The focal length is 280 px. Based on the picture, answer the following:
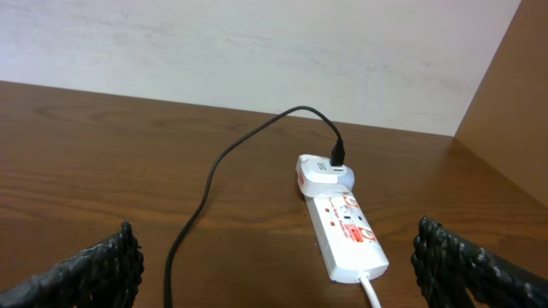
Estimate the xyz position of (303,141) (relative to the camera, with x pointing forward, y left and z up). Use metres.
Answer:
(0.529, -0.061, 0.021)

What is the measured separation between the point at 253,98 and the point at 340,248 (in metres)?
0.401

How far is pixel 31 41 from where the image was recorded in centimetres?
51.0

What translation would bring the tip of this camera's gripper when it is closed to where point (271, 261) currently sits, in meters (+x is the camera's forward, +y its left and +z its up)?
(0.190, 0.000, -0.077)

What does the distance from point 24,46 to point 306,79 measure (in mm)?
542

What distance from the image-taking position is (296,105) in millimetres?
619

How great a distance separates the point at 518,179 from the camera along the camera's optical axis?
52.2cm

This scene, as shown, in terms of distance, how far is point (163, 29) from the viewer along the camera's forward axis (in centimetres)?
51.8

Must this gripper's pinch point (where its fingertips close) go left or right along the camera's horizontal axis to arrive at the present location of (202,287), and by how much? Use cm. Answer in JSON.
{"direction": "left", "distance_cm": 6.2}

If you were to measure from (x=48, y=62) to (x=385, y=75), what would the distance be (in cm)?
68.1

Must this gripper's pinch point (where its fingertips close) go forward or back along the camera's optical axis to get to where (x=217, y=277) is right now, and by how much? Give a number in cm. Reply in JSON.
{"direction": "forward", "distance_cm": 16.5}

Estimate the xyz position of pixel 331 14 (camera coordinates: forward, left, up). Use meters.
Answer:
(0.527, -0.115, 0.265)

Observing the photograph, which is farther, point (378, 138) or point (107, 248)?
point (378, 138)

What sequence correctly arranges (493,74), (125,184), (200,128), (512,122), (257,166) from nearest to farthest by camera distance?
(125,184), (257,166), (200,128), (512,122), (493,74)

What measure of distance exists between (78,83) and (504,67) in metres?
0.870

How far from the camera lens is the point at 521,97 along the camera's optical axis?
52.8cm

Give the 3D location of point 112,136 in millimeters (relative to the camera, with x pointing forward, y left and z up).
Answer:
(439, 253, 26)

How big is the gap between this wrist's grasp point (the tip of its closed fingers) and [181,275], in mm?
197

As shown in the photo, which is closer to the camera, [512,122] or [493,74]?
[512,122]

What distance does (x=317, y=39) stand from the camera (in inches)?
21.61

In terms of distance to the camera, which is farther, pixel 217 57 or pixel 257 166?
pixel 217 57

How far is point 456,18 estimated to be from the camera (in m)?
0.547

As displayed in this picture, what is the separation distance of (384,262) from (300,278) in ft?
0.283

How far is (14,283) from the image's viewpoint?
0.228m

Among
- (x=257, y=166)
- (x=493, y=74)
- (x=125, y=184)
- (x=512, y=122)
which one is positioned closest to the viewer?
(x=125, y=184)

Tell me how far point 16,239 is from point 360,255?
0.332 m

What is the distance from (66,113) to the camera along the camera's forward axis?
18.86 inches
